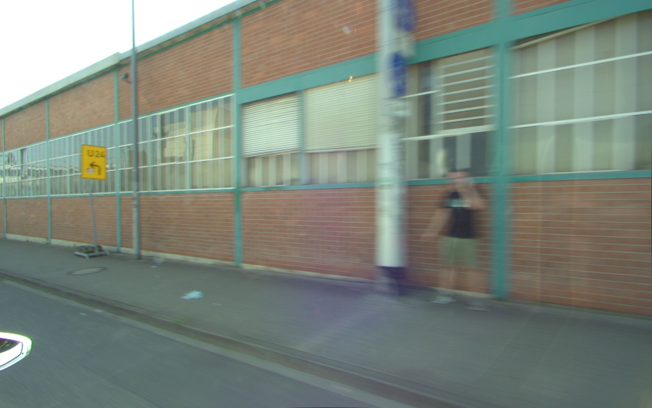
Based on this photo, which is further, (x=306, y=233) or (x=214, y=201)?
(x=214, y=201)

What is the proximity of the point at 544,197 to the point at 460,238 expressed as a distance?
1.15 meters

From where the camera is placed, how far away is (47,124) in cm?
1258

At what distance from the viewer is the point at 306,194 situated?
20.1 ft

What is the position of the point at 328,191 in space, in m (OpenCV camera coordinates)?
(0.05, -0.32, 5.89)

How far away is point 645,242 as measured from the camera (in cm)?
369

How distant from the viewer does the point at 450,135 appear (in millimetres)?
4906

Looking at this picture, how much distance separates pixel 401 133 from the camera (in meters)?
4.71

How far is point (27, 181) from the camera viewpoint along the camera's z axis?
1379cm

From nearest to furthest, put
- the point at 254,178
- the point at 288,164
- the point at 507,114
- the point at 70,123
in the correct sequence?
the point at 507,114, the point at 288,164, the point at 254,178, the point at 70,123

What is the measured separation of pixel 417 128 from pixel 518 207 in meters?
1.90

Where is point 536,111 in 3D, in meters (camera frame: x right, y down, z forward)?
(2.84, -1.28, 4.50)

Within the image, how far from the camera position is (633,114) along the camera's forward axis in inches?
151

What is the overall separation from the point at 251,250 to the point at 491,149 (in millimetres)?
4779

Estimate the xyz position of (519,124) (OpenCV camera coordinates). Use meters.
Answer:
(2.64, -1.12, 4.55)

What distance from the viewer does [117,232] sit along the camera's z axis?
9.90m

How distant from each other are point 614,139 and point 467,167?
1.65m

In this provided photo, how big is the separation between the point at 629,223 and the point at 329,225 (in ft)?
13.1

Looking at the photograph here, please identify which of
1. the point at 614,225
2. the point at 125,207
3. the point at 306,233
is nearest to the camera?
the point at 614,225

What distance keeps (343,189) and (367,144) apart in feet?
2.74

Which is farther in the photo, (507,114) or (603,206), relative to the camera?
(507,114)

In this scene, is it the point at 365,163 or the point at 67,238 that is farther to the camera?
the point at 67,238

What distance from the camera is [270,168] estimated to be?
23.0 ft
